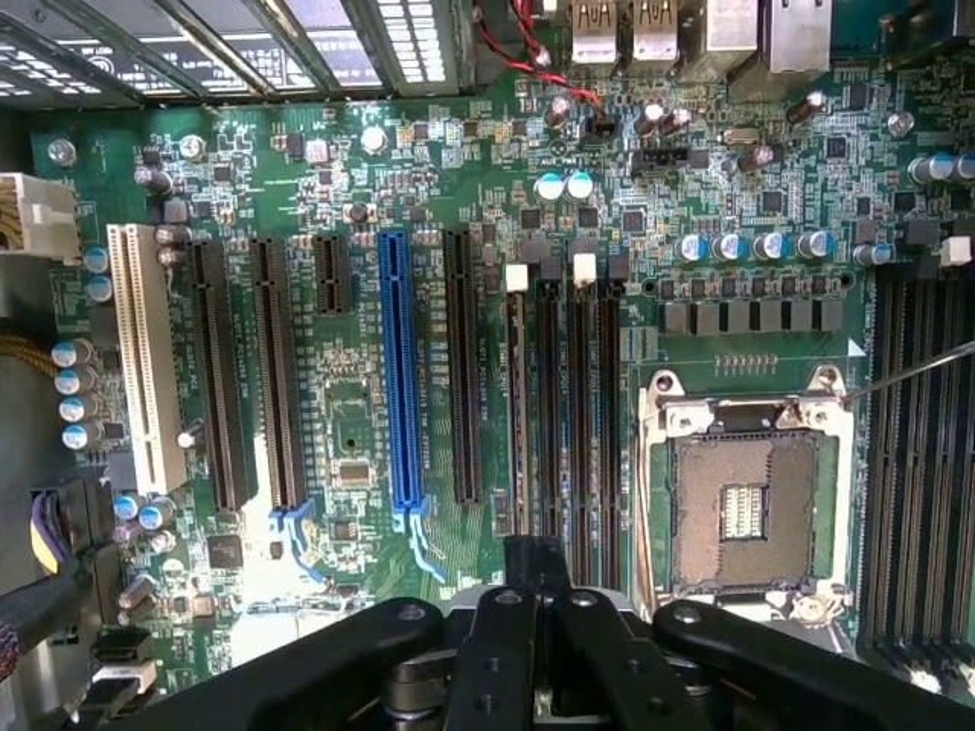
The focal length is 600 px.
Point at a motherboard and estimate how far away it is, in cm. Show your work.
Location: (352, 200)
Opposite edges: (66, 397), (874, 352)
Span in the image = √((874 − 66)² + (397 − 352)²) = 809 px
Actual span ≈ 27.1 cm
Distance from the camera = focal length × actual span ÷ span in the image = 600 × 27.1 ÷ 809 = 20.1 cm
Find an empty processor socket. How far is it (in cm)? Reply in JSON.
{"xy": [747, 504], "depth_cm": 21.0}
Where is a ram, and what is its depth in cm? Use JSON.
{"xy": [520, 442], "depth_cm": 20.5}
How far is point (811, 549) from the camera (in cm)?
21.1
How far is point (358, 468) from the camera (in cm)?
20.8
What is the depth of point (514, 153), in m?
0.19
